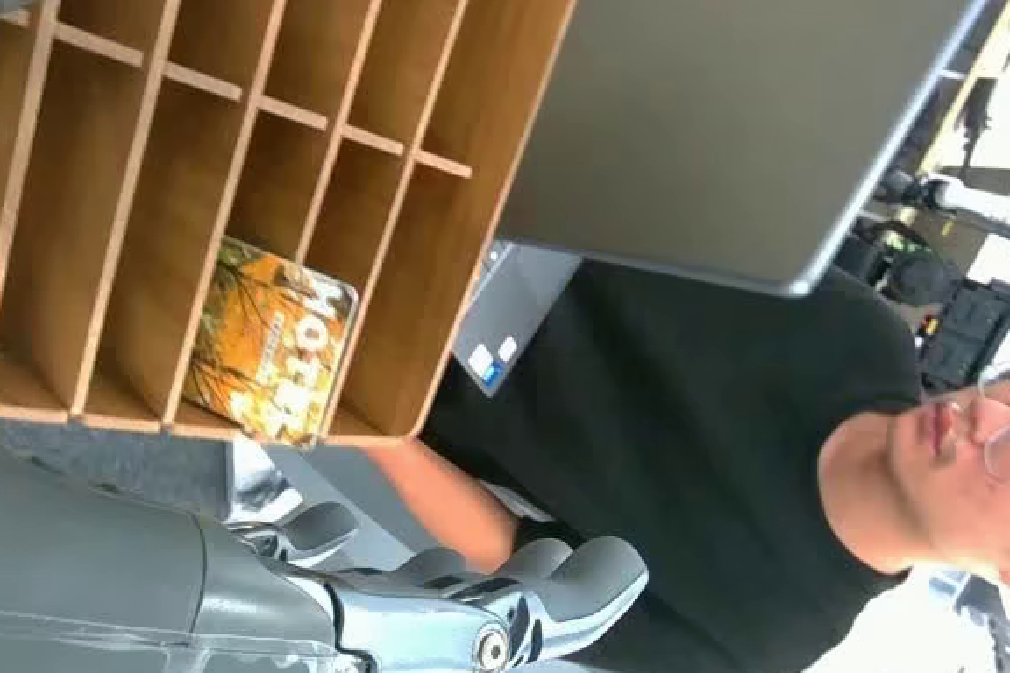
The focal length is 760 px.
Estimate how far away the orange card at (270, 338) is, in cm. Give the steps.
Real size: about 5.5 cm
Edges: (242, 431), (293, 264)
Apparent size = sqrt((293 - 242)^2 + (431 - 264)^2) = 175 px
Distance = focal length * real size / apparent size = 760 * 5.5 / 175 = 23.9 cm
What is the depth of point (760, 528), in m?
0.70
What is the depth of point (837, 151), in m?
0.18
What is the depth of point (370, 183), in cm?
23.2
